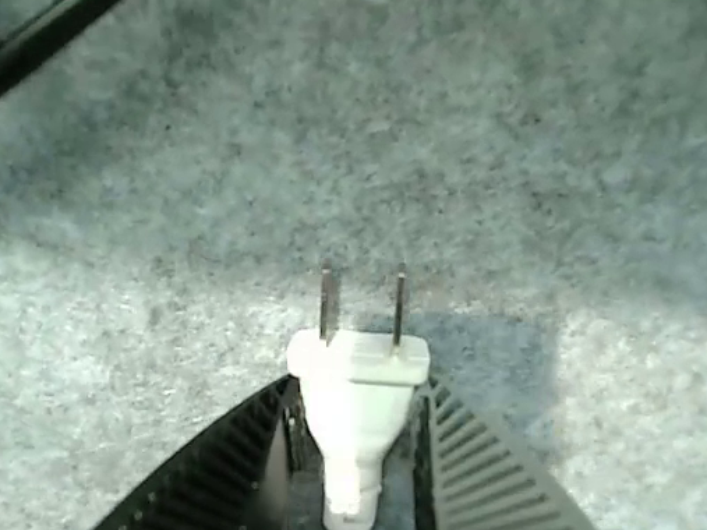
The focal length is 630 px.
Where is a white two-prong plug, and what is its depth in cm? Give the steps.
Pixel: (354, 395)
Opposite edges: (292, 374), (407, 417)
Span in pixels = √((407 − 292)² + (417 − 374)²) = 123 px
True span ≈ 2.2 cm
Depth = focal length × true span ÷ span in pixels = 630 × 2.2 ÷ 123 = 11.3 cm
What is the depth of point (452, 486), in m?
0.093
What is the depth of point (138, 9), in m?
0.092
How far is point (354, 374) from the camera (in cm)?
10.7
